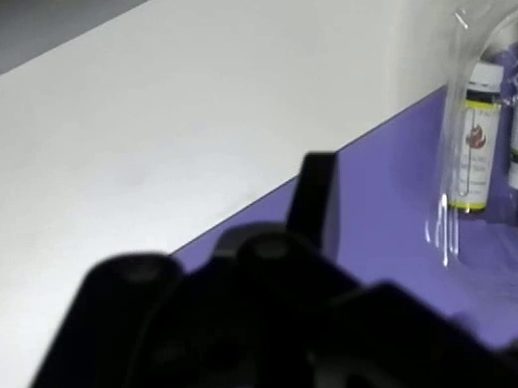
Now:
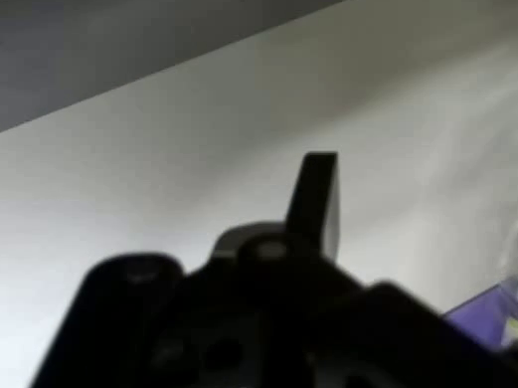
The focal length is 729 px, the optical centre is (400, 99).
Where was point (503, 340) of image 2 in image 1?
[454, 115]
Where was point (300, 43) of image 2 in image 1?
out of view
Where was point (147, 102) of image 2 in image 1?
out of view
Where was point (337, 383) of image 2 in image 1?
on the gripper
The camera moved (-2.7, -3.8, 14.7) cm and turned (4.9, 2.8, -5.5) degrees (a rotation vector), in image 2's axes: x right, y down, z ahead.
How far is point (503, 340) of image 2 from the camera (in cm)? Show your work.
In image 1: (454, 115)
Lens distortion: small
Corrected for the turn = (454, 115) rotated by (-4.9, -2.8, 5.5) degrees = (414, 181)
Parallax in y = 181 - 340 = -159 px
Pixels from centre = 181 - 99 = 82 px
Depth = (focal length × move down - pixels from centre × move ahead) / parallax = (729 × (-3.8) - 82 × 14.7) / (-159) = (-2770.2 - 1205.4) / (-159) = -3975.6 / (-159) = 25.0 cm
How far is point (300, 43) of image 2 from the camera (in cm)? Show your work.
In image 1: out of view, so can't triangulate
Depth by eye ≈ 22.3 cm
